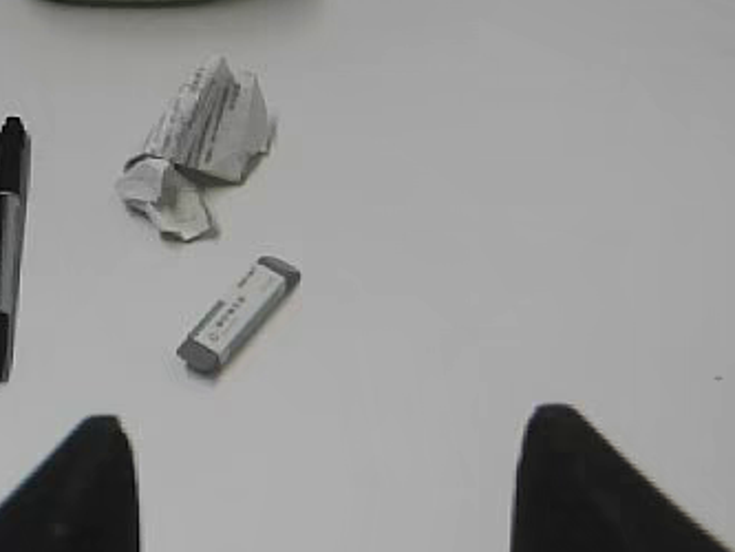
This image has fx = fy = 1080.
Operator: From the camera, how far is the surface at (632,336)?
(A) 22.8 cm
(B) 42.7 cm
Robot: B
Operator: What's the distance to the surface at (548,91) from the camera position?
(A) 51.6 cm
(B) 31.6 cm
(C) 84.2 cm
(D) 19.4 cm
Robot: A
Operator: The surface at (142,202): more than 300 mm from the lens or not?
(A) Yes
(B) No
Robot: A
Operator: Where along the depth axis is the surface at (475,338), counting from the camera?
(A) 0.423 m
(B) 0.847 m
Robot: A
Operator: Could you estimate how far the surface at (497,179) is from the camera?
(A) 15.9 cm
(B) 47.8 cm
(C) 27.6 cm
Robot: B
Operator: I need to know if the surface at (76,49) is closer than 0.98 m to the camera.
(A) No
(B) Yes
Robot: B
